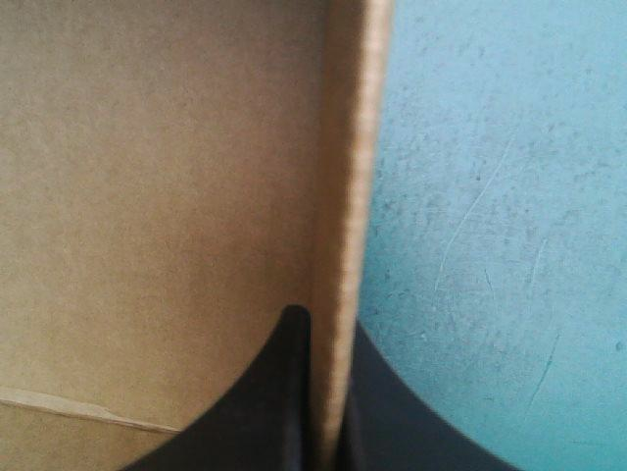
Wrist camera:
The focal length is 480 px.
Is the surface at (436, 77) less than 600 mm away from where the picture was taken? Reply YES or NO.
YES.
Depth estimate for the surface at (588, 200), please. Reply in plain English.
The camera is separated from the surface at (588, 200) by 268 mm.
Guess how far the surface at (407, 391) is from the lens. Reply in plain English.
Looking through the camera, the surface at (407, 391) is about 82 mm away.
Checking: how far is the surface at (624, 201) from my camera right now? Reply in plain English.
The estimated depth of the surface at (624, 201) from the camera is 267 mm.
